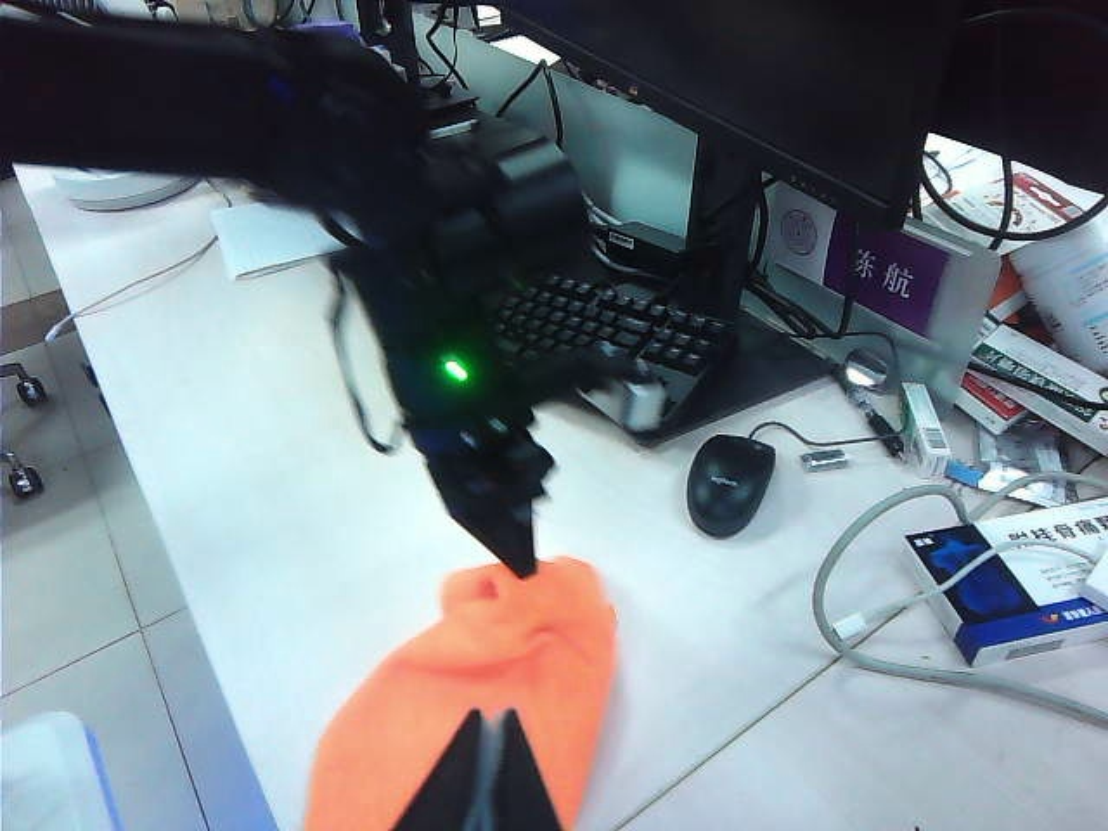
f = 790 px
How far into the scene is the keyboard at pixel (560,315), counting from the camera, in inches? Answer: Close to 30 in.
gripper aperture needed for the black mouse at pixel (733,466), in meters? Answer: Close to 0.06 m.
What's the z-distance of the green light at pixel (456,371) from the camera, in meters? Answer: Depth: 0.37 m.
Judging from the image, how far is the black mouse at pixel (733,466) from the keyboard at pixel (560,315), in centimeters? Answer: approx 25 cm
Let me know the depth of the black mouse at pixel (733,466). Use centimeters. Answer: About 62 cm.
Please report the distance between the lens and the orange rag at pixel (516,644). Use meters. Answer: Roughly 0.52 m from the viewpoint.
